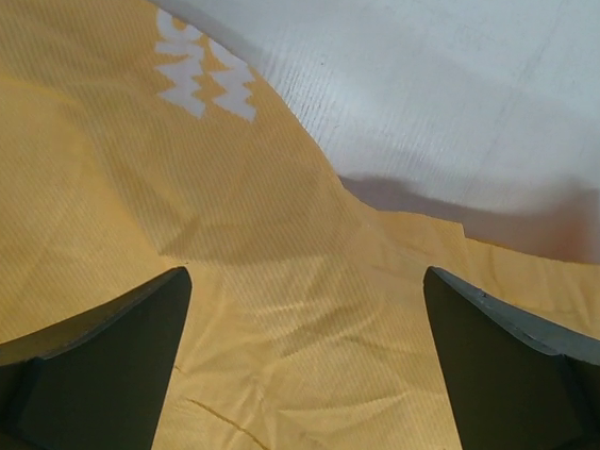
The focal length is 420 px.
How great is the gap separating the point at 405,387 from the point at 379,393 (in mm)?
13

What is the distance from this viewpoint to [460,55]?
29.0 cm

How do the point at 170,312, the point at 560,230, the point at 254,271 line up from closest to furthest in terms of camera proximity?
the point at 170,312, the point at 254,271, the point at 560,230

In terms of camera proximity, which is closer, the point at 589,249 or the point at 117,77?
the point at 117,77

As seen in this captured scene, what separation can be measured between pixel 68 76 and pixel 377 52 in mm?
183

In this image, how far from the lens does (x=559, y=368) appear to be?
0.221 ft

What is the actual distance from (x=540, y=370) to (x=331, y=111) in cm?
23.8

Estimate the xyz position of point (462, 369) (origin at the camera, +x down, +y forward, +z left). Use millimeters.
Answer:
(40, 112, -44)

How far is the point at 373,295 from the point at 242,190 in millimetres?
83

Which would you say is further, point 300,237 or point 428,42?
point 428,42

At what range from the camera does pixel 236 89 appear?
22.5 cm

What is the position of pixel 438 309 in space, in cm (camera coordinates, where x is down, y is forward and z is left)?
(2.7, 13.3, -4.5)

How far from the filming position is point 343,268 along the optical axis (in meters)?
0.202

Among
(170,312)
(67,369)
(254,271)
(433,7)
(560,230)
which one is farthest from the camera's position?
(560,230)

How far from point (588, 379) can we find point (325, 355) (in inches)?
6.07

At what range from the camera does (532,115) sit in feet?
1.077

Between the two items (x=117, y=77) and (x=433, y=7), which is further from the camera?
(x=433, y=7)

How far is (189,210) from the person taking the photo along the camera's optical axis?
20.2 centimetres

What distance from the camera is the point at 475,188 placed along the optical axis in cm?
34.5

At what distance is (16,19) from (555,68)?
348 millimetres

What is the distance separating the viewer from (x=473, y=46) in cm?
29.0

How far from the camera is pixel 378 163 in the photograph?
12.30 inches

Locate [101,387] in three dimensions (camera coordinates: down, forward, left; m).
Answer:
(0.035, 0.089, 0.042)
